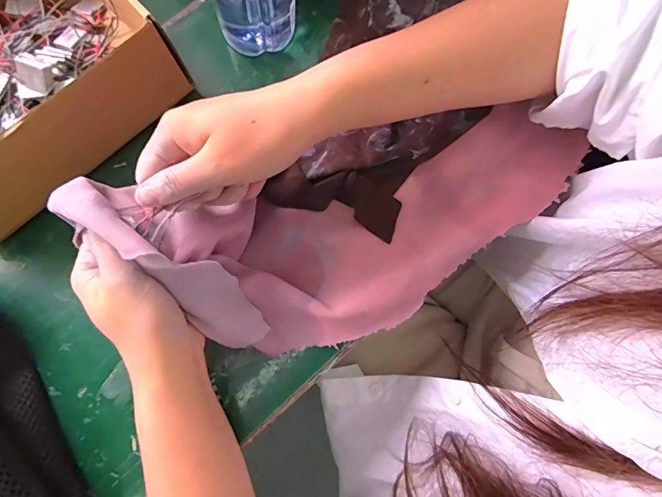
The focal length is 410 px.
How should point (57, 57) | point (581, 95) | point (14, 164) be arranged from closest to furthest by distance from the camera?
point (581, 95), point (14, 164), point (57, 57)

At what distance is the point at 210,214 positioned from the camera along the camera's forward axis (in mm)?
274

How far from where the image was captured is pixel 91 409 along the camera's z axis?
295mm

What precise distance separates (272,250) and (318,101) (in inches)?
5.05

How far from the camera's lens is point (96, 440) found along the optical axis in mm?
291

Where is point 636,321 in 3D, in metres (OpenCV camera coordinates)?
(0.164, 0.039, 0.220)

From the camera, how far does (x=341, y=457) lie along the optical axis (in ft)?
1.319

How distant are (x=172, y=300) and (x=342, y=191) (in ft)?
0.481

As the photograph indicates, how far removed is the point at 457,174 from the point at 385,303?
11.9 centimetres

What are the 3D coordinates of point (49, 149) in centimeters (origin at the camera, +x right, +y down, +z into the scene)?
(-19.1, -6.7, 27.7)

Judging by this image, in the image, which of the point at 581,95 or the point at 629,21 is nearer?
the point at 629,21

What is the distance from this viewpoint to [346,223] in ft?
1.054

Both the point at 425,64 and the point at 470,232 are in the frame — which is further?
the point at 470,232

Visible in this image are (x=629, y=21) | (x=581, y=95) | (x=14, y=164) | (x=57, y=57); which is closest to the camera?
(x=629, y=21)

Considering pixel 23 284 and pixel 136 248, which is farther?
pixel 23 284

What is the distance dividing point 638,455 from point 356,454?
0.255 m

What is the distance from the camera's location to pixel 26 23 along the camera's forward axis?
0.334m

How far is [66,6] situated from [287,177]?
0.251 meters

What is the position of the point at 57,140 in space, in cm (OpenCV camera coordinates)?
(-18.5, -7.3, 27.6)

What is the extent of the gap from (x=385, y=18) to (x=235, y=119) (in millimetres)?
219

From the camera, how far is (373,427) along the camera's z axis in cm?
39.8

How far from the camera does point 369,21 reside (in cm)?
35.5

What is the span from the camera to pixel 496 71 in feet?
0.803
